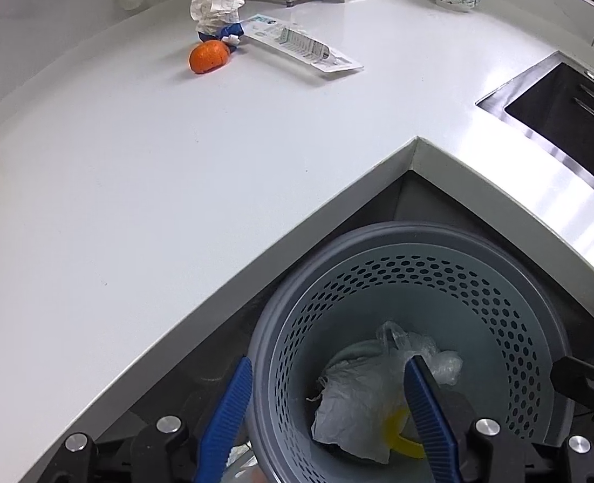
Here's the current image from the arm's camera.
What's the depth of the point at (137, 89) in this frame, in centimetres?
32.9 centimetres.
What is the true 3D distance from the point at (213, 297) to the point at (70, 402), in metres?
0.111 metres.
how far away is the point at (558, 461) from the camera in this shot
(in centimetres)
4.9 centimetres.
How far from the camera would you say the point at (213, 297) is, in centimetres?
17.7 centimetres.
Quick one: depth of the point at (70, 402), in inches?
5.6 inches.
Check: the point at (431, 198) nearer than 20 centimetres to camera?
No.
